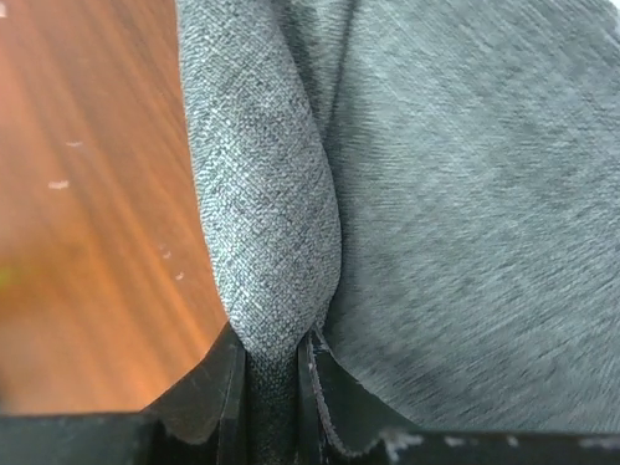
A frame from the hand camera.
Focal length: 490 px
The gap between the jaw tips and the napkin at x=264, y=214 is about 4.8 centimetres.
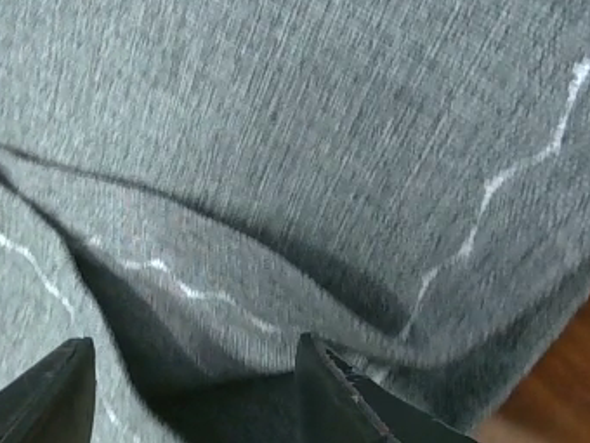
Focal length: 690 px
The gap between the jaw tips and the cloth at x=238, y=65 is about 6.1 centimetres.
